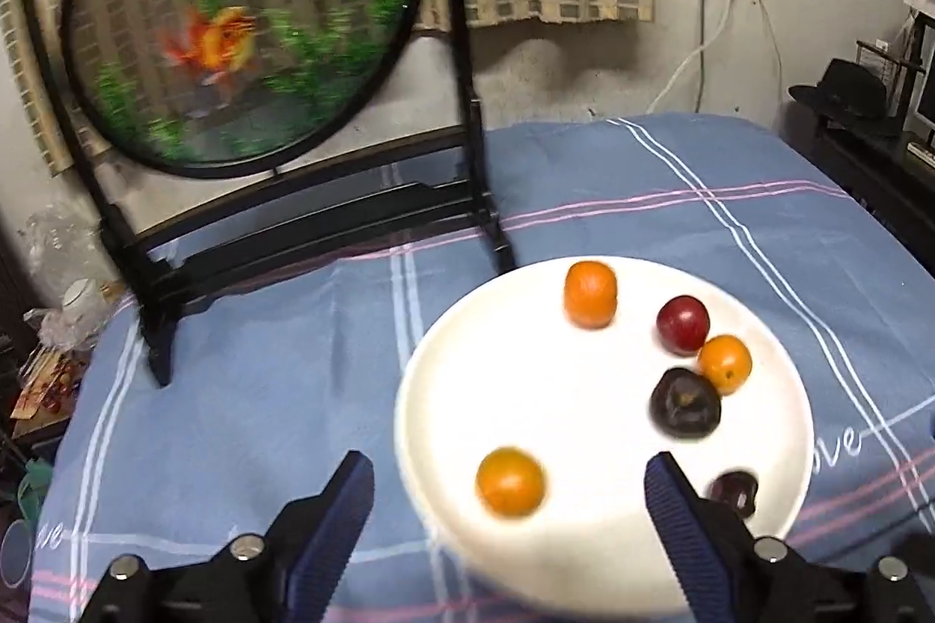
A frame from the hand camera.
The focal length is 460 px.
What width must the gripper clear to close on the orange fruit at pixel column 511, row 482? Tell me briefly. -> 1.5 inches
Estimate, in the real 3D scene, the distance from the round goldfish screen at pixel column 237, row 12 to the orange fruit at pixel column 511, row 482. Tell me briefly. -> Roughly 14.3 inches in a straight line.
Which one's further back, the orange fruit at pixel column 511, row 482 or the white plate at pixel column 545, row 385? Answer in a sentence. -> The white plate, it's more distant.
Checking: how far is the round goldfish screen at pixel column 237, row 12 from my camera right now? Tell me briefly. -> Somewhere near 8.9 inches.
